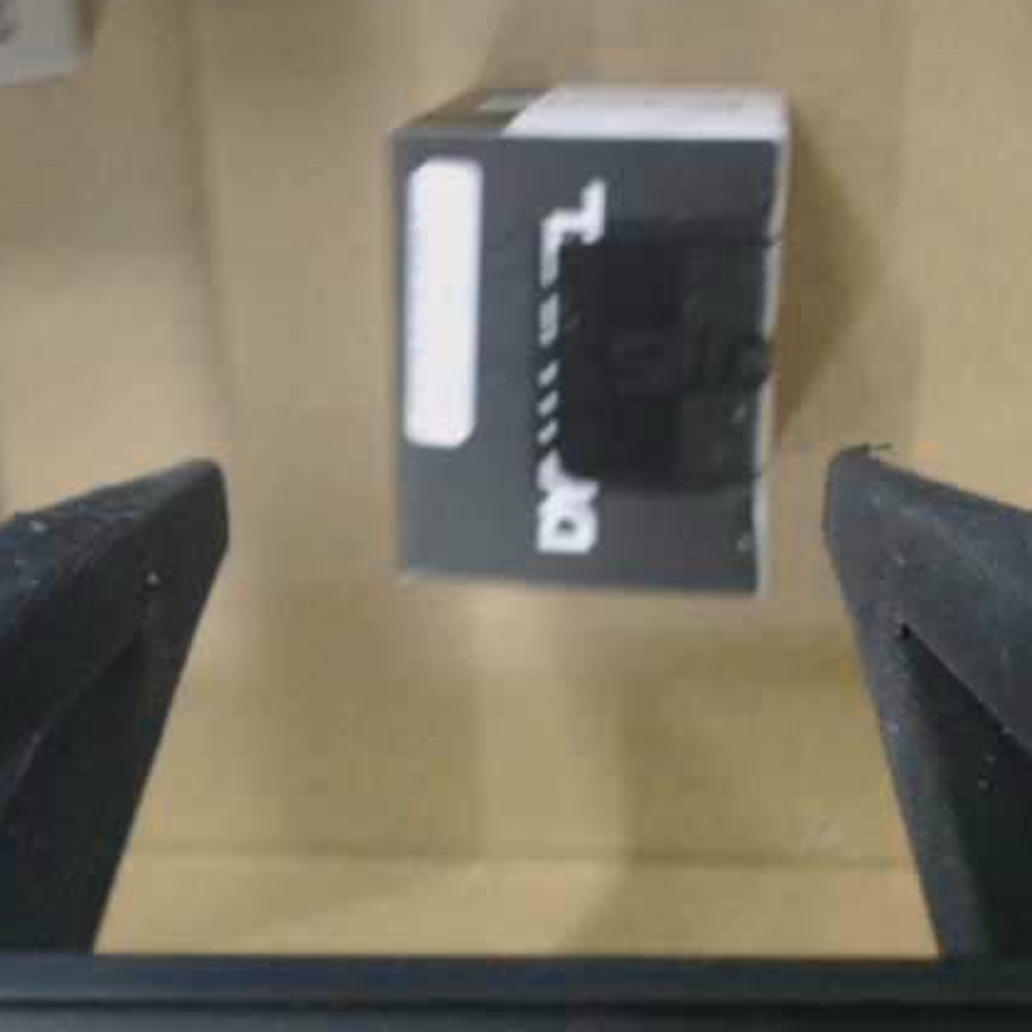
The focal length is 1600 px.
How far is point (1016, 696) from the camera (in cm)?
11.0
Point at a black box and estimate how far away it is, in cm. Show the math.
Pixel: (593, 227)
Endpoints: (400, 333), (771, 341)
Size in pixels = sqrt((771 - 400)^2 + (341 - 333)^2) = 371 px
Physical size ≈ 4.5 cm
Distance from the camera = focal length * physical size / size in pixels = 1600 * 4.5 / 371 = 19.4 cm
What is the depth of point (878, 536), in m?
0.142
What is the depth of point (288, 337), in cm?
26.1
